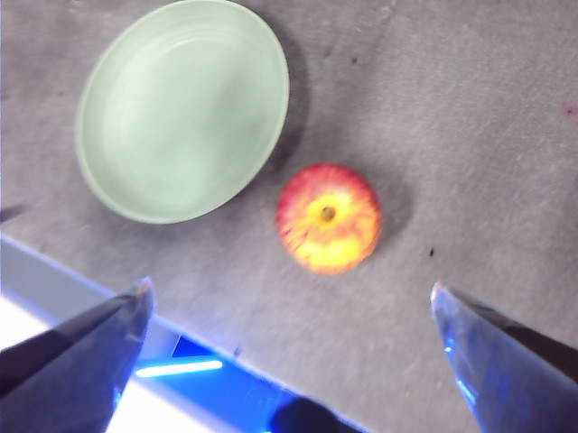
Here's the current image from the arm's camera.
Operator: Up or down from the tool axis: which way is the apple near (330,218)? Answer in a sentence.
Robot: In the tool frame, the vertical direction toward the apple near (330,218) is down.
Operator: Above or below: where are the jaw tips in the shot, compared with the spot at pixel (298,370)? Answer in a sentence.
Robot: In the shot, the jaw tips are above the spot at pixel (298,370).
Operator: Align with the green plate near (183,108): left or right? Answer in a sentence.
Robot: Relative to the end effector, the green plate near (183,108) falls on the left.
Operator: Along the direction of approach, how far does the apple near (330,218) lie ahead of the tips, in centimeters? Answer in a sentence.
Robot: Projected onto the approach axis, the distance from the fingertips to the apple near (330,218) comes to 11.9 centimeters.
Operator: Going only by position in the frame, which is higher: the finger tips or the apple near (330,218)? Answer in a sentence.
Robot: In the frame, the apple near (330,218) appears higher than the finger tips.
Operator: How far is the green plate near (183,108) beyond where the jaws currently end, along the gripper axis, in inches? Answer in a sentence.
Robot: The axial distance from the jaws to the green plate near (183,108) is 10.5 inches.
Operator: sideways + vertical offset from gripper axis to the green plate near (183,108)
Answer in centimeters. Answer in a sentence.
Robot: To line the gripper up with the green plate near (183,108) in its own frame, it should move 10.2 centimeters to the left and 2.8 centimeters up.
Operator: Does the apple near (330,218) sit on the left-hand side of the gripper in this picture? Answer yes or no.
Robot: no
